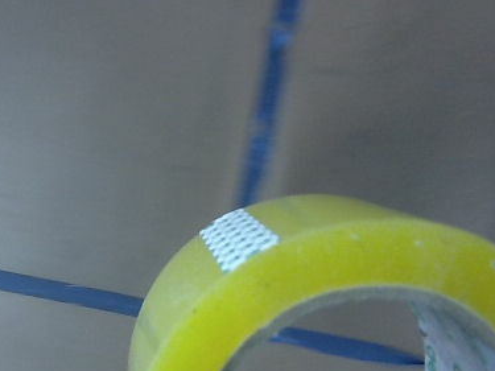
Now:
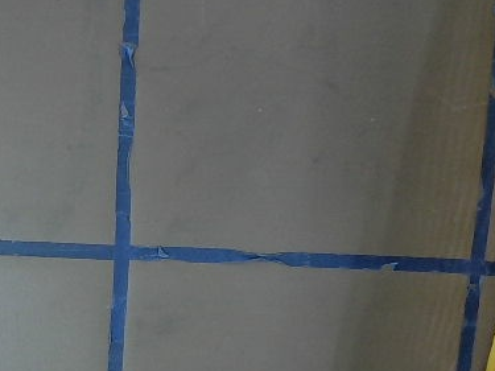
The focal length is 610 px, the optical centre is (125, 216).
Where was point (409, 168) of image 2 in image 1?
out of view
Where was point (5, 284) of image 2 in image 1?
[24, 335]
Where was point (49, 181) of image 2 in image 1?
[103, 210]
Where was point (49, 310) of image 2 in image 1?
out of view
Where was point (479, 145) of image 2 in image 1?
out of view
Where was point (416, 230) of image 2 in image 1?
out of view
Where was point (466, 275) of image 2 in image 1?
out of view
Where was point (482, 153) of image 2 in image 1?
out of view
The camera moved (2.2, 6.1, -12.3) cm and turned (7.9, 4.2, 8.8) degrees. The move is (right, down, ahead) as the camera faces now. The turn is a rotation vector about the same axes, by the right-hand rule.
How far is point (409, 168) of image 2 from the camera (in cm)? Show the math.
Same point in image 1: out of view, so can't triangulate
Estimated depth ~ 39.7 cm
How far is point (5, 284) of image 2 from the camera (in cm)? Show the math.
Same point in image 1: (24, 335)
Lens distortion: small
Without the rotation = (24, 335) rotated by (-7.9, -4.2, -8.8) degrees = (0, 446)
Parallax in y = 446 - 284 = 162 px
Pixels from centre = 446 - 216 = 230 px
Depth = (focal length * move down - pixels from centre * move ahead) / parallax = (610 * 6.1 - 230 * (-12.3)) / 162 = (3721 - (-2829)) / 162 = 6550 / 162 = 40.4 cm
